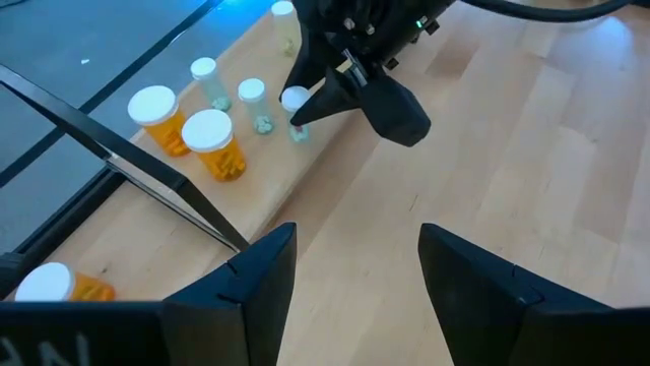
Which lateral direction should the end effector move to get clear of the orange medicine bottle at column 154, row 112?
right
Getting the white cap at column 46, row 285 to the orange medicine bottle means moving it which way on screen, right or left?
right
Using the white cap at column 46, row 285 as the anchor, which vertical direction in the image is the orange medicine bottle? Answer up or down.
up
